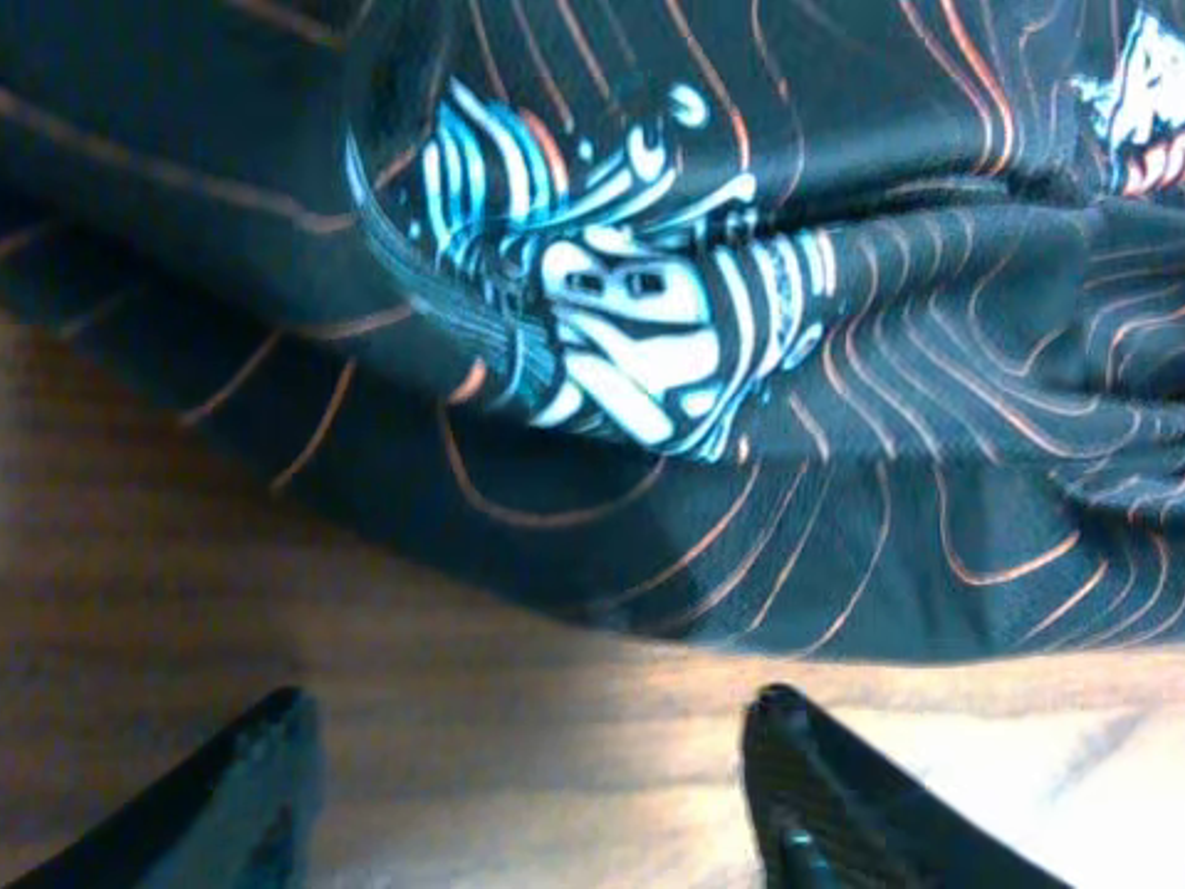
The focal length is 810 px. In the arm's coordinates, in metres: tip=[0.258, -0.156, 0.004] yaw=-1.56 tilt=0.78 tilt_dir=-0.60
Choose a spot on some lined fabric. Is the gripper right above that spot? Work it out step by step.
Lined fabric: pixel (723, 315)
Where the gripper would land: (464, 706)
Offset right in the picture ~ 0.022 m
Offset up in the picture ~ 0.051 m
Picture right, in the arm's axes = (cos(yaw), sin(yaw)) = (cos(-1.56), sin(-1.56)) = (0.011, -1.000)
Picture up, in the arm's axes = (-sin(yaw), cos(yaw)) = (1.000, 0.011)
Move = offset right * picture right + offset up * picture up = 0.022 * (0.011, -1.000) + 0.051 * (1.000, 0.011) = (0.051, -0.021) m
New position = tip + move = (0.258, -0.156) + (0.051, -0.021) = (0.309, -0.177) m
Length of the move = sqrt(0.051**2 + (-0.021)**2) = 0.055 m
Lined up (within 0.02 m)? 0.055 >= 0.02, so no
